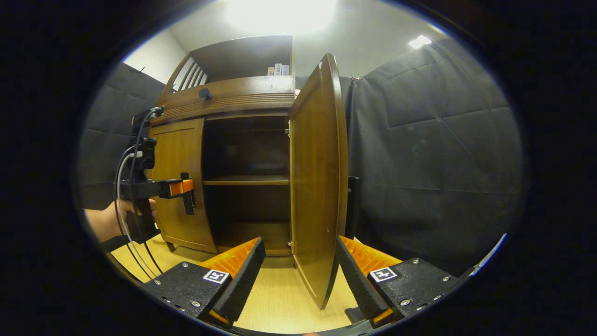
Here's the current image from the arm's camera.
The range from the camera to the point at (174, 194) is 10.0 inches.
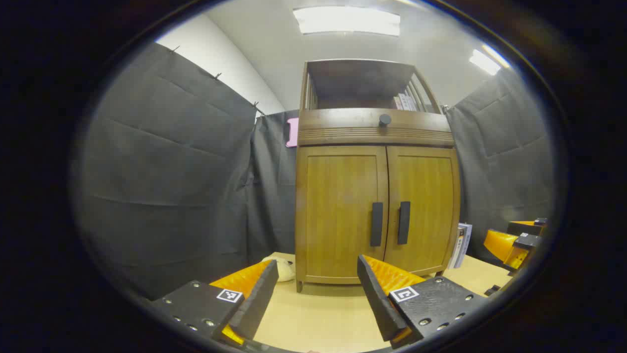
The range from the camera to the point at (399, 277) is 2.8 inches.
